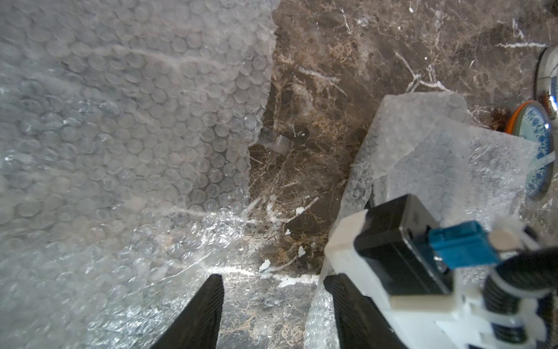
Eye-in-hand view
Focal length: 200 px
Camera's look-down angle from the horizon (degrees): 68 degrees
